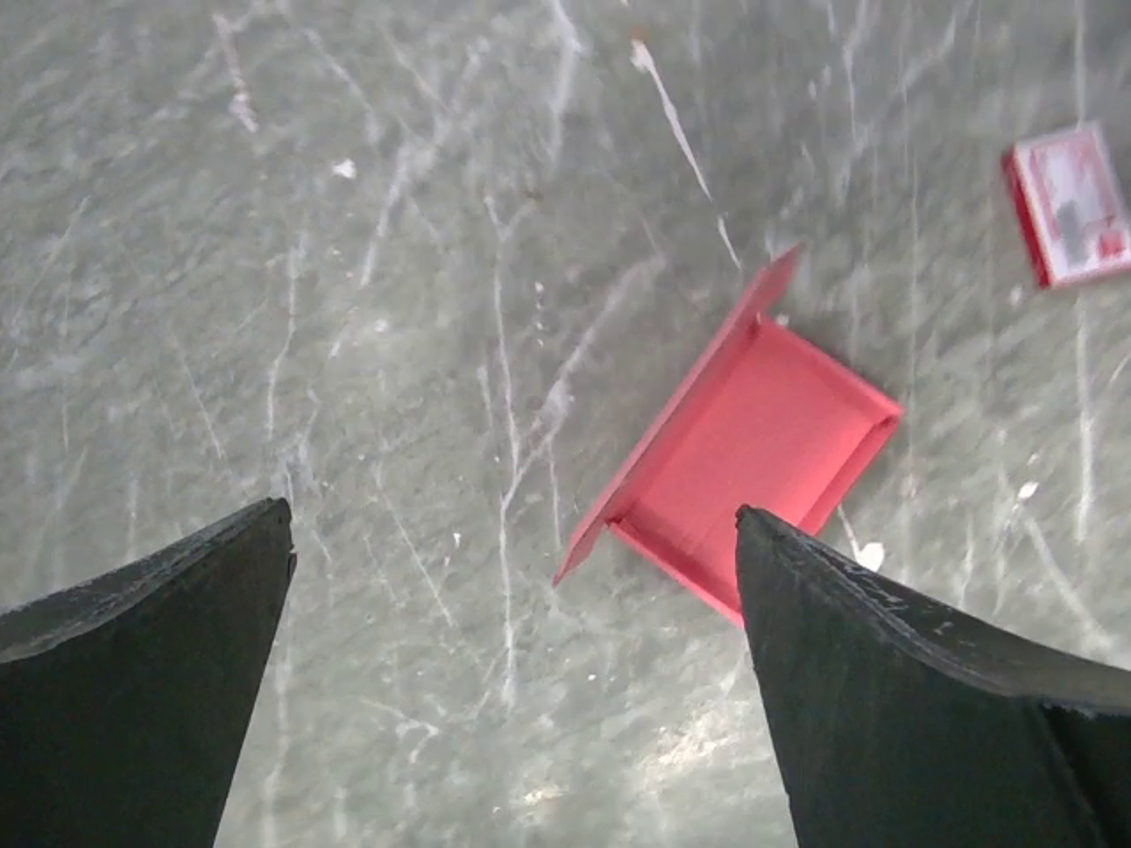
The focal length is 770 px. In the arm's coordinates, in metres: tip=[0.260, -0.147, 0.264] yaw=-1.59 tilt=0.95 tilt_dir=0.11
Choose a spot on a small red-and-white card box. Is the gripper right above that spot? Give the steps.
Small red-and-white card box: pixel (1057, 166)
Spot straight below the gripper: (616, 489)
Error right in the image: about 0.206 m
Error up in the image: about 0.155 m
Image right, in the arm's axes = (cos(yaw), sin(yaw)) = (cos(-1.59), sin(-1.59)) = (-0.019, -1.000)
Image up, in the arm's axes = (-sin(yaw), cos(yaw)) = (1.000, -0.019)
Move = error right * image right + error up * image up = 0.206 * (-0.019, -1.000) + 0.155 * (1.000, -0.019) = (0.151, -0.209) m
Goal = tip + move = (0.260, -0.147) + (0.151, -0.209) = (0.411, -0.356) m
Length of the move = sqrt(0.151^2 + (-0.209)^2) = 0.258 m
Lined up (within 0.02 m)? 0.258 >= 0.02, so no
